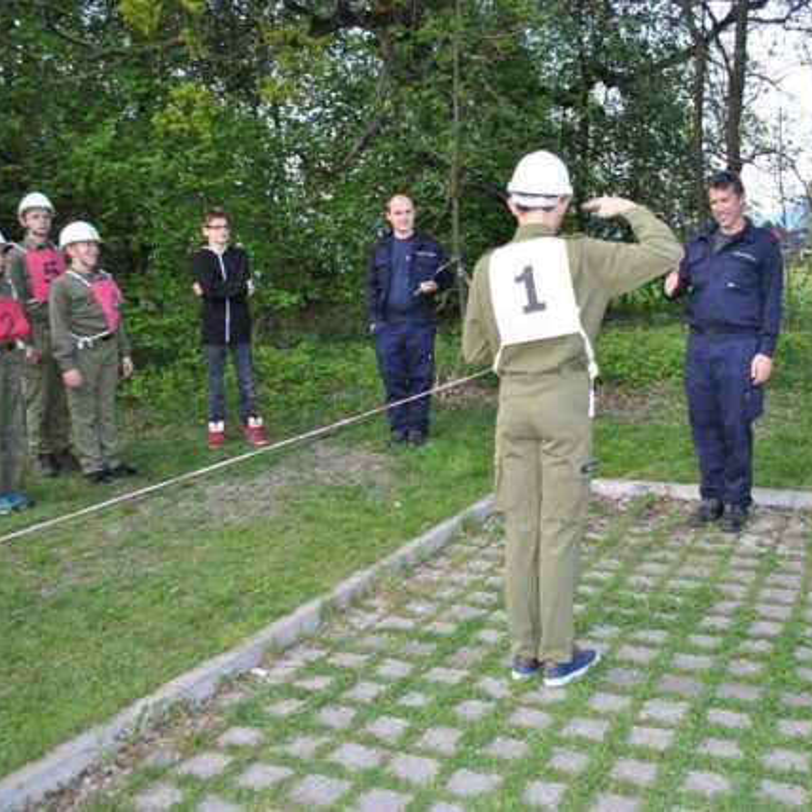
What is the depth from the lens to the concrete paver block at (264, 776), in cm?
350.1
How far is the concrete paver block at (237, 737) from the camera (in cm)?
379.5
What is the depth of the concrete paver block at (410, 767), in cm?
350.6
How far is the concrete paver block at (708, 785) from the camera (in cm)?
334.2
